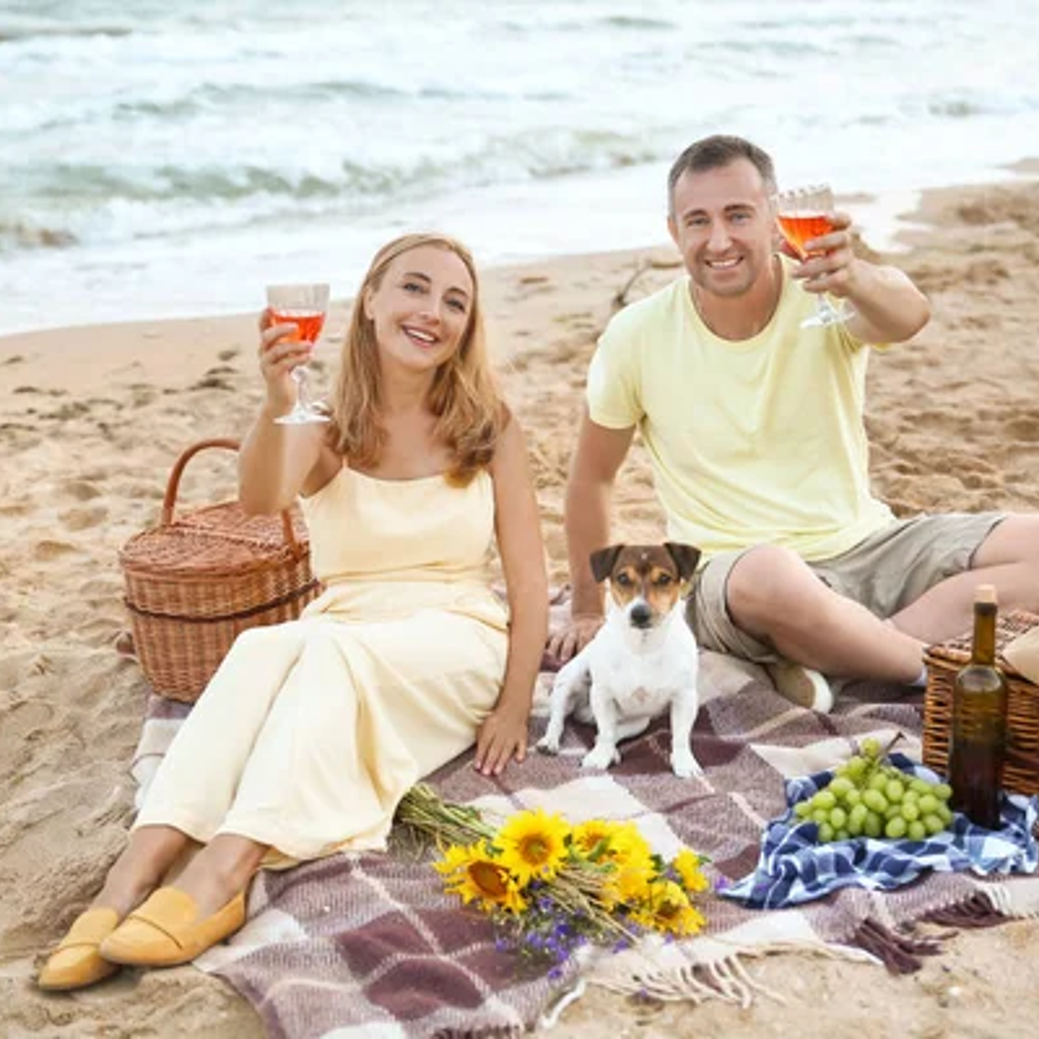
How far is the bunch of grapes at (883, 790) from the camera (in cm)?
318.0
